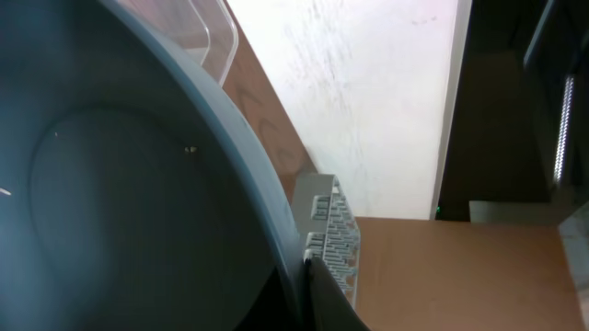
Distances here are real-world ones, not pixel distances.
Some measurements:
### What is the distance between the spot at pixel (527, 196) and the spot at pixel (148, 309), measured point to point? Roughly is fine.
128 centimetres

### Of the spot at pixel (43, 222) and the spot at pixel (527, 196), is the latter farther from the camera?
Yep

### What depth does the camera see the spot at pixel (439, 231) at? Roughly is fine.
119 centimetres

